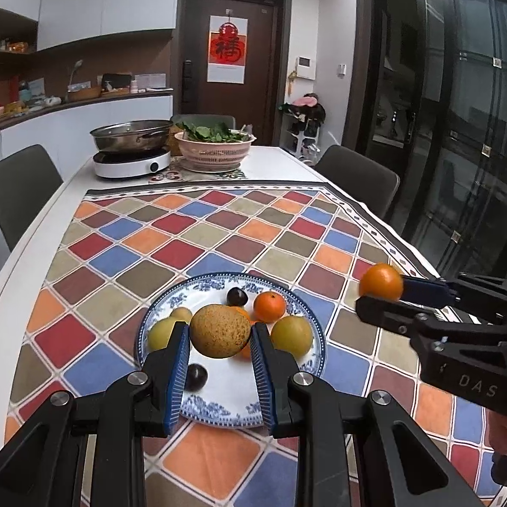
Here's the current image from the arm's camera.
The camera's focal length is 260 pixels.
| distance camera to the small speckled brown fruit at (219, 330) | 0.106 m. |
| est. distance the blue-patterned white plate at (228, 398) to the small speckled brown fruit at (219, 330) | 0.171 m. |
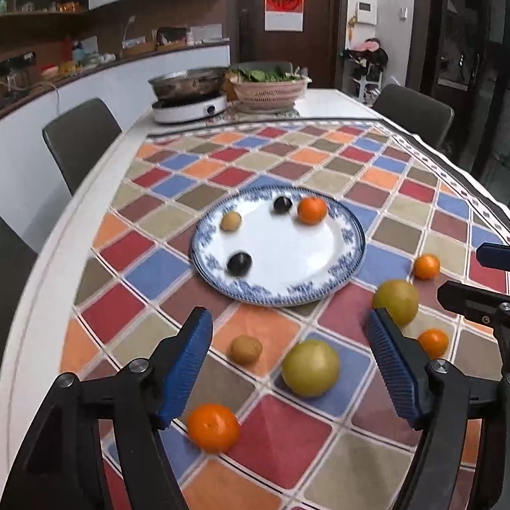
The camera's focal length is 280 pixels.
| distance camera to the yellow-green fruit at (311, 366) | 0.193 m. |
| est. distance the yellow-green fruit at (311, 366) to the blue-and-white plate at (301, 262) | 0.148 m. |
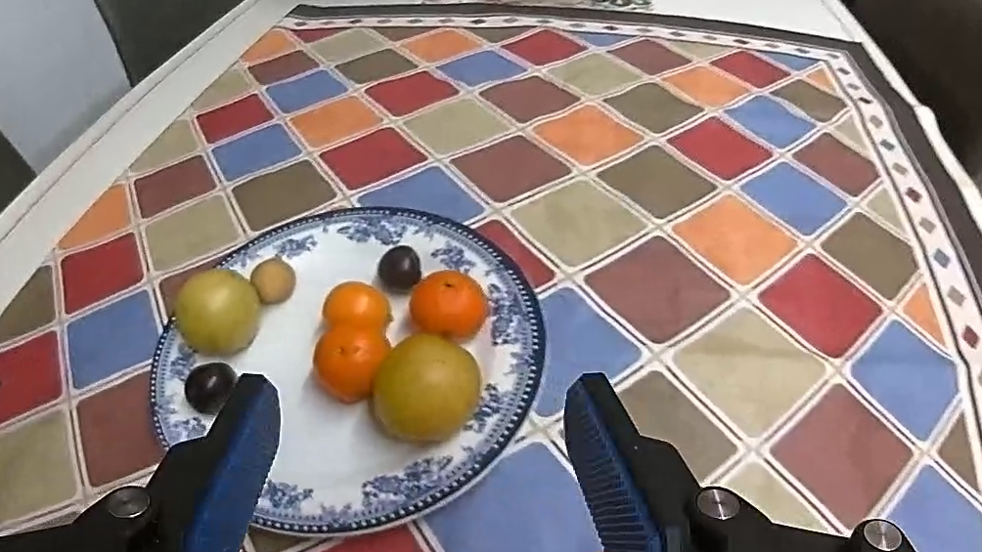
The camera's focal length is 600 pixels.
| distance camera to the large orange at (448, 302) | 0.307 m. |
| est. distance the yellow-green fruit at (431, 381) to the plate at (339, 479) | 0.066 m. |
